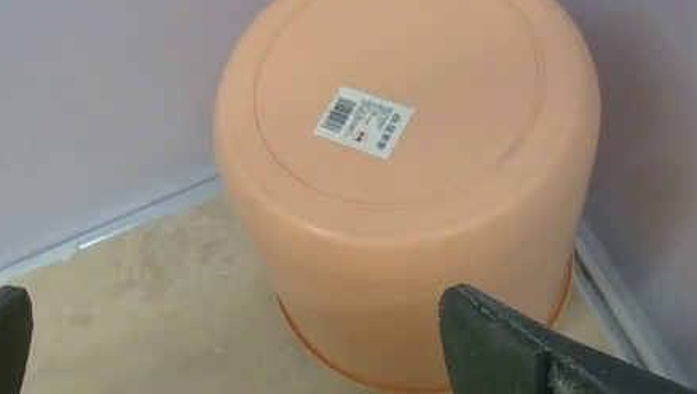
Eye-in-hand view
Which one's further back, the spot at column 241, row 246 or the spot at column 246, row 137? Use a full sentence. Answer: From the camera's viewpoint, the farther of the spot at column 241, row 246 and the spot at column 246, row 137 is the spot at column 241, row 246.
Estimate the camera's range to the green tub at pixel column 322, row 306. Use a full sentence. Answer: There isn't a green tub in this view.
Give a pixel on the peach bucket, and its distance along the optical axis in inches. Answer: column 407, row 152, 13.8 inches
